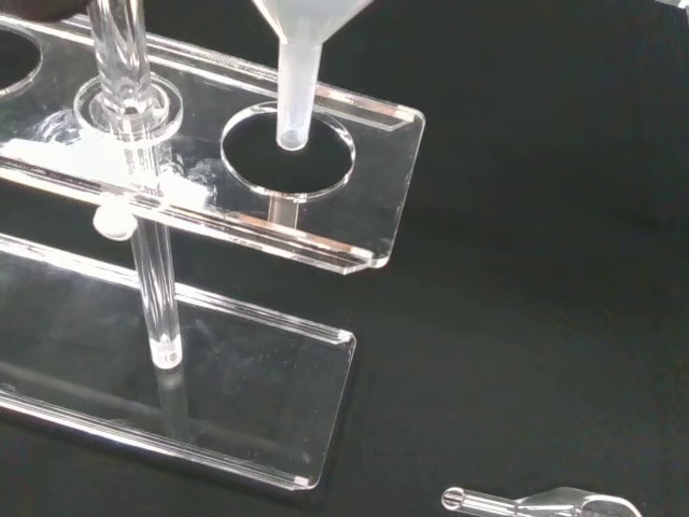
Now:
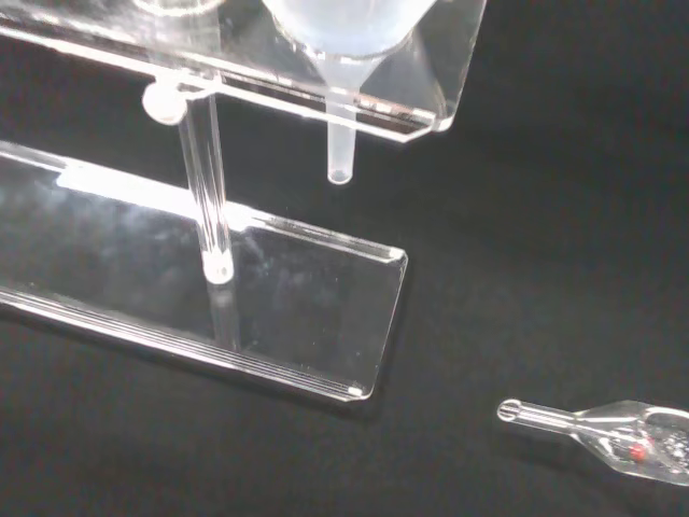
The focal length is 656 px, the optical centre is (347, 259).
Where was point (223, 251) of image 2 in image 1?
[172, 339]
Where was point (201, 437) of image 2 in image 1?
out of view
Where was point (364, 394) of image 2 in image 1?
[310, 484]
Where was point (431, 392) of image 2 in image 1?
[376, 479]
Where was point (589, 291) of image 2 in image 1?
[529, 373]
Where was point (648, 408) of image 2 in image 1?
[586, 496]
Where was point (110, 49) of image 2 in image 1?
[61, 180]
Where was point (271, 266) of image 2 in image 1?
[221, 349]
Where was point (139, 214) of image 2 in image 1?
[87, 296]
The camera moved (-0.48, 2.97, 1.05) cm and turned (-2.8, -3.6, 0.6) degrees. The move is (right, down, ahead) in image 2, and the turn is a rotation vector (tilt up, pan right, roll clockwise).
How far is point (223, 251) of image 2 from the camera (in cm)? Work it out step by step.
Match in image 1: (172, 339)
Lens distortion: small
With the camera's turn undone = (172, 339) rotated by (2.8, 3.6, -0.6) degrees = (217, 307)
Parallax in y = 307 - 251 = 56 px
Pixels from centre = 307 - 259 = 48 px
Depth = (focal length * move down - pixels from centre * move ahead) / parallax = (656 * 2.97 - 48 * 1.05) / 56 = (1948.32 - 50.4) / 56 = 1897.92 / 56 = 33.9 cm
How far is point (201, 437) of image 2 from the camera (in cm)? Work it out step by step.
Match in image 1: out of view, so can't triangulate
Depth by eye ≈ 32.1 cm
